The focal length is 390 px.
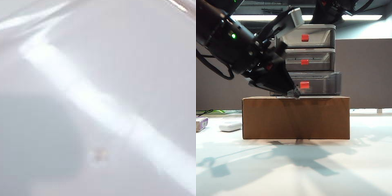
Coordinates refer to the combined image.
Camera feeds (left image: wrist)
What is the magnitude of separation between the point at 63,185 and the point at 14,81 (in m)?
0.129

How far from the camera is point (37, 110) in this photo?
0.406 m

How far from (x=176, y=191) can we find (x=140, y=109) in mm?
93

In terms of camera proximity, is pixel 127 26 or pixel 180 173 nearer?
pixel 180 173

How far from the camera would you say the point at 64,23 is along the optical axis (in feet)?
1.582

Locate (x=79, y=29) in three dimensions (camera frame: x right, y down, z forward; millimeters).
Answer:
(-22, -84, 479)

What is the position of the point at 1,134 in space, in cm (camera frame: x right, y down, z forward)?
(-9.5, 3.6, 38.5)

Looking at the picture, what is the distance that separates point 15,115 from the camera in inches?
15.68

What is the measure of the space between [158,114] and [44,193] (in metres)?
0.145

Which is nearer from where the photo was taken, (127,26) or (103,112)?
(103,112)

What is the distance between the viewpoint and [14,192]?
35.3cm

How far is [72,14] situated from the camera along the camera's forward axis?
495 mm

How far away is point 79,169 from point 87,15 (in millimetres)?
210

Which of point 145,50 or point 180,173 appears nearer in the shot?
point 180,173

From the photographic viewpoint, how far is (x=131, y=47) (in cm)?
47.1

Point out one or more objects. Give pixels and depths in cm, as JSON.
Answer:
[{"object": "cabinet", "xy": [143, 94], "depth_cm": 43.2}]

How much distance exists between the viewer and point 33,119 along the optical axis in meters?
0.398

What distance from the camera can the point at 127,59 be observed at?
460 mm
